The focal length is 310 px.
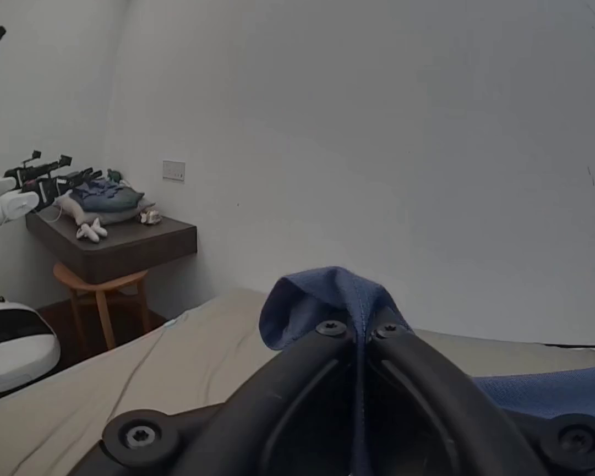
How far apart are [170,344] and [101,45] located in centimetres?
179.9

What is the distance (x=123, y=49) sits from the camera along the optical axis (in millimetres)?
1578

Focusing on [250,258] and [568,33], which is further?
[250,258]

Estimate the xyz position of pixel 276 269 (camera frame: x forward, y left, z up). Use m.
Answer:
(1.328, 0.089, -0.135)

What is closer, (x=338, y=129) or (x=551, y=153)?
(x=551, y=153)

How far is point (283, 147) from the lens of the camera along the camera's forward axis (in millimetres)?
1193

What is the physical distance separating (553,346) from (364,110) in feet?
3.740

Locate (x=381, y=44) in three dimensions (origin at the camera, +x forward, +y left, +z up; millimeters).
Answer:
(932, -279, 682)

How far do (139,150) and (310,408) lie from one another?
6.079ft

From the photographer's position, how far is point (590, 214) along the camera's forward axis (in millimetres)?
732

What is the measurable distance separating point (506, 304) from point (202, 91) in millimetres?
1552

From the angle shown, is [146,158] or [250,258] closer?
[250,258]

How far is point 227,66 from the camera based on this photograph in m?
1.242

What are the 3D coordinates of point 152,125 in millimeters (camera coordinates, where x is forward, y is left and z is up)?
(1527, 806, 557)

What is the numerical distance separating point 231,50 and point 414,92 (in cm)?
84.0

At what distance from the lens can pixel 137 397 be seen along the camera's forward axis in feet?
2.338

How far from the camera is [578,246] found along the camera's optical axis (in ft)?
2.541

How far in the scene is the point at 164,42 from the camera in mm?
1403

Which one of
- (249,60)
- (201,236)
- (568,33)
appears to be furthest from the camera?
(201,236)

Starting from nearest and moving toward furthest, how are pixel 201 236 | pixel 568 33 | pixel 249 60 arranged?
pixel 568 33 → pixel 249 60 → pixel 201 236

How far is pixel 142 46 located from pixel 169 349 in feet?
5.303

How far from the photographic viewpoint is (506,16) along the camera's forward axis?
703mm

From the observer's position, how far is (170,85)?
1421 millimetres
